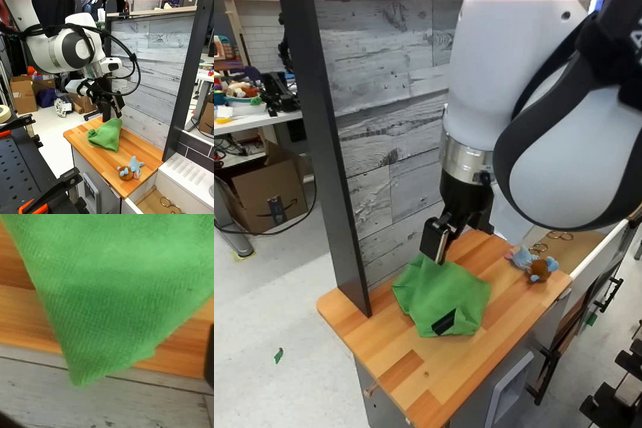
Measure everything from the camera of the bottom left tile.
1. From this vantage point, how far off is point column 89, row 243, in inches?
9.9 inches
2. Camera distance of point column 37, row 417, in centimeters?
27.4 centimeters
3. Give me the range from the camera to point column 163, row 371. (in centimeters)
33.4 centimeters
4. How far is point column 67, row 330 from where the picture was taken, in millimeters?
269 millimeters
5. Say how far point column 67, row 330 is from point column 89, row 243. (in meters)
0.054 meters
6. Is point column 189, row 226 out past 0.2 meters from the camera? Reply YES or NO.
YES
